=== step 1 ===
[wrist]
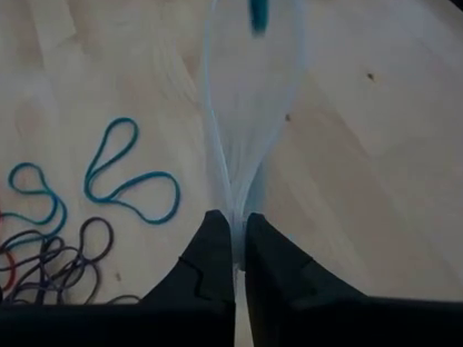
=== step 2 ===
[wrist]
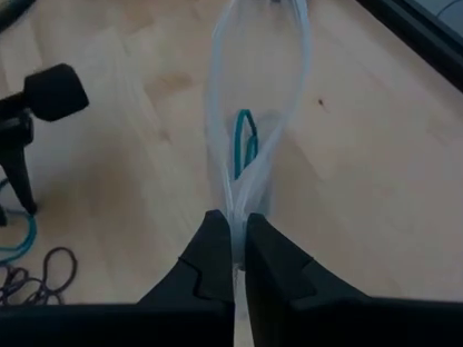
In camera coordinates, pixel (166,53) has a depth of 351 mm.
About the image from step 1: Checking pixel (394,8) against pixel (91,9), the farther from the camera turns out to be pixel (91,9).
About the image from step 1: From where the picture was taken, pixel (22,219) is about 287 mm away.
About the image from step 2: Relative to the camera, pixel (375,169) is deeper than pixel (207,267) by 202 mm.
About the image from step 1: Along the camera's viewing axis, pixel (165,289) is 62 mm out.
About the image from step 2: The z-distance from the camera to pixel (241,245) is 87 mm.
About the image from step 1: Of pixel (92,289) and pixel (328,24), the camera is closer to pixel (92,289).
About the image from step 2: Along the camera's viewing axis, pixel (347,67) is 313 mm out.
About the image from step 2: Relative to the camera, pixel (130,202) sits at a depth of 286 mm.
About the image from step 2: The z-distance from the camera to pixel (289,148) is 288 mm.
